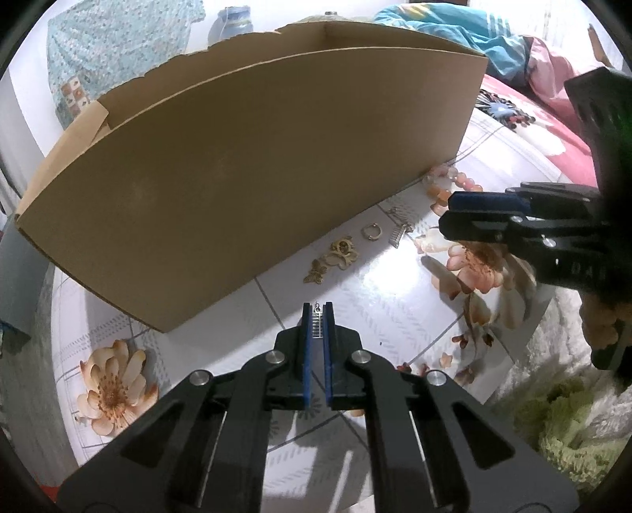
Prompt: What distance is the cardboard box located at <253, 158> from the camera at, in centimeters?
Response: 8.2

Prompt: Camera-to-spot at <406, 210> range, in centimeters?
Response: 17.1

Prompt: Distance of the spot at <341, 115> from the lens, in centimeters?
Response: 9.0

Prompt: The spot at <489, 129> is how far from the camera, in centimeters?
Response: 21.5

